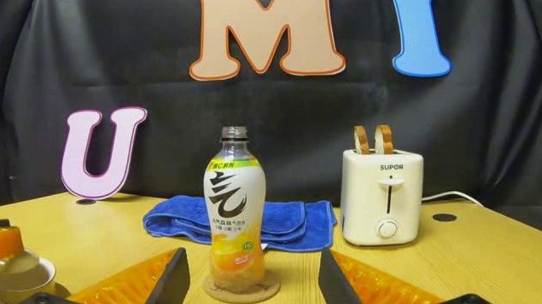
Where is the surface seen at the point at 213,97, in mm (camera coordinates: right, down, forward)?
(-144, -155, 664)

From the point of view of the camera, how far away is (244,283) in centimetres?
29.0

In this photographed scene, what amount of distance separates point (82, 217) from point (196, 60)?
524 mm

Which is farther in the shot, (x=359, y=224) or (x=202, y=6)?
(x=202, y=6)

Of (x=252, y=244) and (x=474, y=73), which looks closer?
(x=252, y=244)

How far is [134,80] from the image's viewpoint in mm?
665

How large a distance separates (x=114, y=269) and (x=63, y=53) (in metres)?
0.803

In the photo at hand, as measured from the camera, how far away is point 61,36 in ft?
2.110

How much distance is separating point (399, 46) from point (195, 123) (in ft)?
1.849

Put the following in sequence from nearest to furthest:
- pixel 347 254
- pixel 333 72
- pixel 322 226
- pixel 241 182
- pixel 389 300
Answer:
pixel 389 300
pixel 241 182
pixel 347 254
pixel 322 226
pixel 333 72

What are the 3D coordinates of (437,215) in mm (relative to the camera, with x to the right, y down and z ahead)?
(381, 170, 530)

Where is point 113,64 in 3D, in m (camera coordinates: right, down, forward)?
(-0.460, -0.284, 0.660)

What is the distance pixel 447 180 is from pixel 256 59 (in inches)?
23.67

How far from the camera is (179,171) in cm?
70.8

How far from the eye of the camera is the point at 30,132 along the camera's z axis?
2.218 feet

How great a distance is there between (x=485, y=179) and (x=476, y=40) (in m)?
0.424

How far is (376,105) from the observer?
61.2 cm

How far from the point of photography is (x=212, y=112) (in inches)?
26.36

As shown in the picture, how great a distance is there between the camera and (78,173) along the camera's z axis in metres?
0.678

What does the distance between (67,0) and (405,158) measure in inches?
44.68

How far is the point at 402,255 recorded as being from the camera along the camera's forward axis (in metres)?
0.372

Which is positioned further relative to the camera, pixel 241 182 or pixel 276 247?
pixel 276 247

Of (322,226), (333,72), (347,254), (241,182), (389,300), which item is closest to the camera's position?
(389,300)
